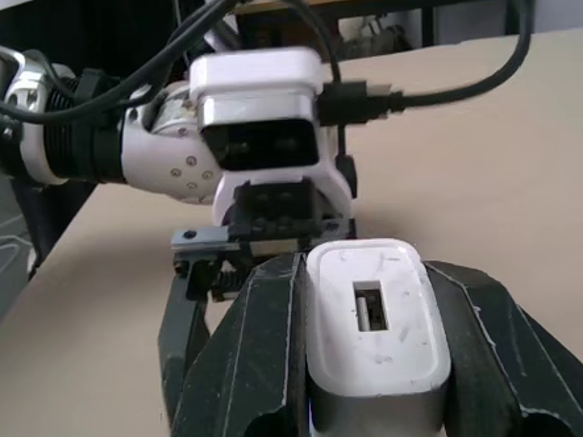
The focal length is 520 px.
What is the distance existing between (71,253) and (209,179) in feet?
0.47

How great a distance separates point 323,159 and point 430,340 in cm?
15.6

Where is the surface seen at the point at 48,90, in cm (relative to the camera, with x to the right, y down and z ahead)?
(-13.5, -7.2, 29.7)

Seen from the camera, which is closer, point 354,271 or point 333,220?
point 354,271

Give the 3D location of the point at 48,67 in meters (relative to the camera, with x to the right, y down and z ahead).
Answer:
(-0.138, -0.086, 0.303)

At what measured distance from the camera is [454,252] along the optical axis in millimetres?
305

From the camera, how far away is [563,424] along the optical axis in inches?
2.25

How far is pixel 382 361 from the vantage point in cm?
7.8

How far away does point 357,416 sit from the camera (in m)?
0.08

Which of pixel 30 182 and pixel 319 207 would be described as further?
pixel 30 182

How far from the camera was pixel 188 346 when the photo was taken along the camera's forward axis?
0.18 m

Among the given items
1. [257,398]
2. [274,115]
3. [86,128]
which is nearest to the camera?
[257,398]

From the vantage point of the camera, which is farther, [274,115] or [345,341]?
[274,115]

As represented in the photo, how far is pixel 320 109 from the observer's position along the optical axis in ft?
0.70

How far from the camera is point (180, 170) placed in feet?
0.97

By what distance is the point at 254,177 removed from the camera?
22.8cm

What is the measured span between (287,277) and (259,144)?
129 millimetres

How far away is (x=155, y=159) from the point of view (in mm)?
297

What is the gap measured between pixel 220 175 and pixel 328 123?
0.09 metres

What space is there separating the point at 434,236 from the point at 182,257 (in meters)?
0.17

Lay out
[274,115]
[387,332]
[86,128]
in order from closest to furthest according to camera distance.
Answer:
[387,332] → [274,115] → [86,128]

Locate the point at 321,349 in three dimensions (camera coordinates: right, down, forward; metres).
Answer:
(0.005, 0.020, 0.080)
